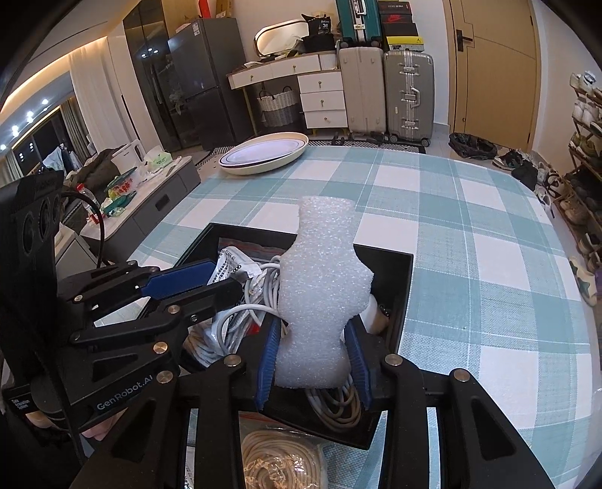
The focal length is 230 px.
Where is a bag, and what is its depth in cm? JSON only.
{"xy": [465, 150], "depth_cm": 76.2}
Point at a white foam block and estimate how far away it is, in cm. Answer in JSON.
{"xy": [324, 282], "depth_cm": 10.8}
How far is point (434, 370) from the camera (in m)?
0.15
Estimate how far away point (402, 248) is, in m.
0.24
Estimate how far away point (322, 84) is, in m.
1.35
